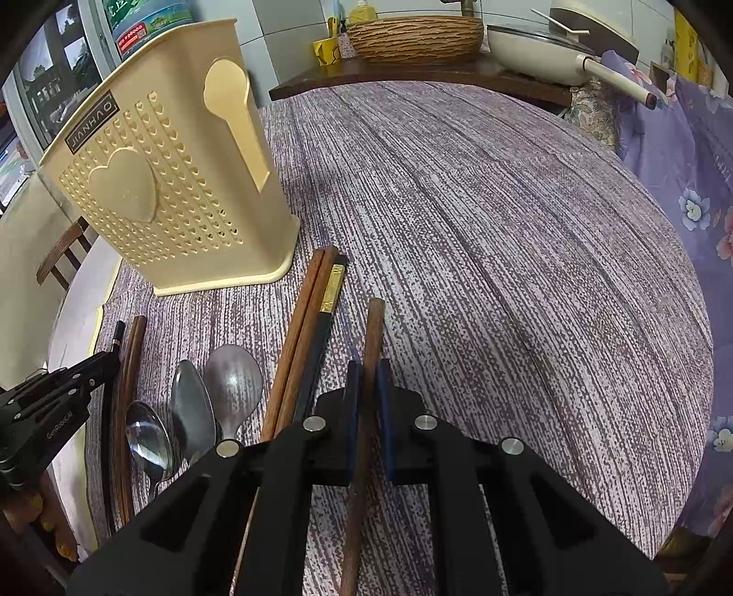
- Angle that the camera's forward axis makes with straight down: 35 deg
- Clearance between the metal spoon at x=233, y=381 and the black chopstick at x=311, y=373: 2.0cm
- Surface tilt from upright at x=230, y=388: 64 deg
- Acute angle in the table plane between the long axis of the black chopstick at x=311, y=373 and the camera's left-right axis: 79 deg
